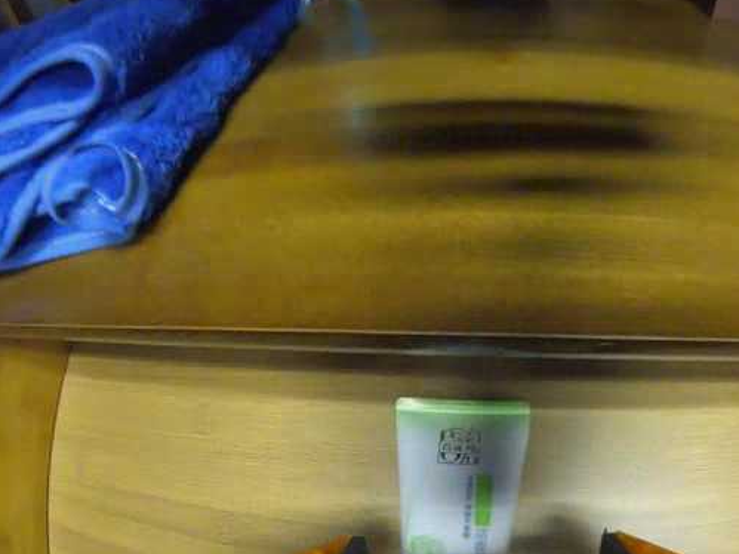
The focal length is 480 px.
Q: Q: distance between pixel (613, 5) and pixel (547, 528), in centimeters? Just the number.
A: 26.2
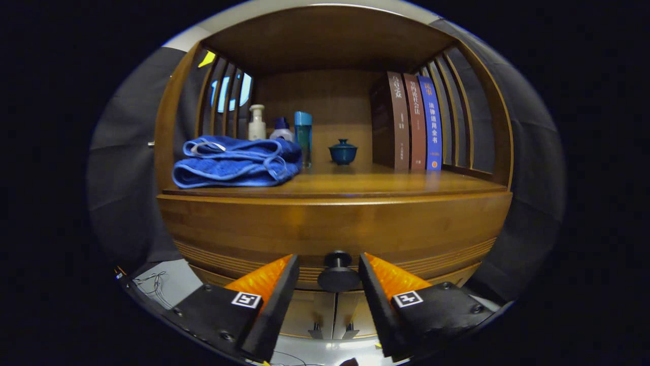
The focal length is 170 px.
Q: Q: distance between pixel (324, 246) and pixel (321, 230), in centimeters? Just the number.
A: 2.0
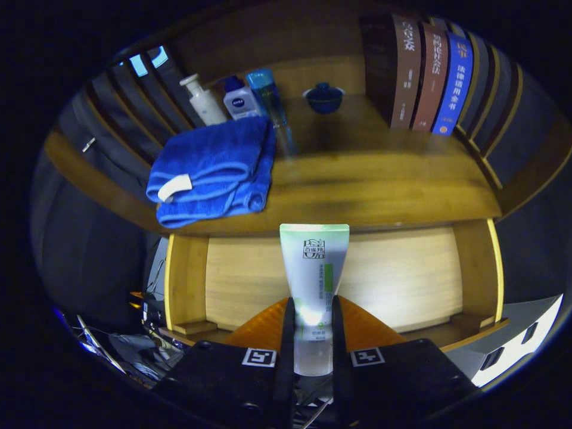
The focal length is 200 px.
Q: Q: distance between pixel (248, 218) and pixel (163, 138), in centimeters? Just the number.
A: 24.7
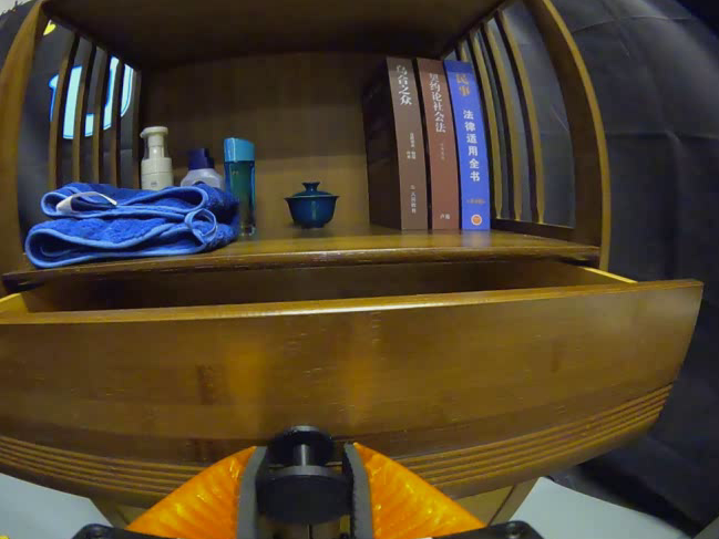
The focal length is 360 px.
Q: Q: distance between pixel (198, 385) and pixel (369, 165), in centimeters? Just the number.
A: 49.6
